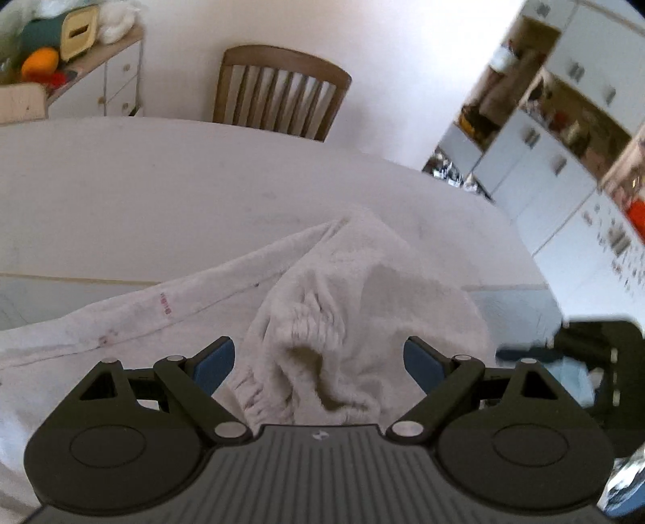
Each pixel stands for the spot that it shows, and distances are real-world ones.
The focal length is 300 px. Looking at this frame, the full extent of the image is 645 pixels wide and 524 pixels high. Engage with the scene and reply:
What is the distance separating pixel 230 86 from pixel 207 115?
175 mm

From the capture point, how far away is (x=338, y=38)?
79.5cm

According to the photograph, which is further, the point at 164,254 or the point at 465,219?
the point at 465,219

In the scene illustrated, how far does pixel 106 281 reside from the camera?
0.685 ft

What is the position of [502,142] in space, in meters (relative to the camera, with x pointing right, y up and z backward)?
(1.558, 1.075, -2.066)

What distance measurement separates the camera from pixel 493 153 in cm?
217.7

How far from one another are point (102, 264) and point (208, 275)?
10.2cm

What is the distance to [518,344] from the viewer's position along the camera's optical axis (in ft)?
1.101

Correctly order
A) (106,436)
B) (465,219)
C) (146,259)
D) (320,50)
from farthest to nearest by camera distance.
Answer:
(320,50), (465,219), (146,259), (106,436)

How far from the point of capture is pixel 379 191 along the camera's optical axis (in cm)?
43.1

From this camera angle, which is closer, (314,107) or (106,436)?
(106,436)

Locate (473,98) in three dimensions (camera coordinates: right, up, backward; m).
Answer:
(1.558, 1.731, -2.428)

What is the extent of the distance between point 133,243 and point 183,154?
0.517 ft

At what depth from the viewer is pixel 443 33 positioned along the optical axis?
78.2cm

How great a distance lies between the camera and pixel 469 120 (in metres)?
2.486

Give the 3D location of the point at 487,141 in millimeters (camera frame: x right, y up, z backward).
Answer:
(1535, 1166, -2280)

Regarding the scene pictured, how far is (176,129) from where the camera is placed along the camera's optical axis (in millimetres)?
369

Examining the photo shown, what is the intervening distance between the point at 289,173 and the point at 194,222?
154 mm

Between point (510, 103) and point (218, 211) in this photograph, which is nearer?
point (218, 211)

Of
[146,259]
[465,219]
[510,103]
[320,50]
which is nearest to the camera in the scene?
[146,259]

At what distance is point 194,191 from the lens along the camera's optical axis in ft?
1.005

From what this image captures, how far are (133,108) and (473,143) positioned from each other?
273.4 cm

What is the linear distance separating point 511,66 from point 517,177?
1202 mm
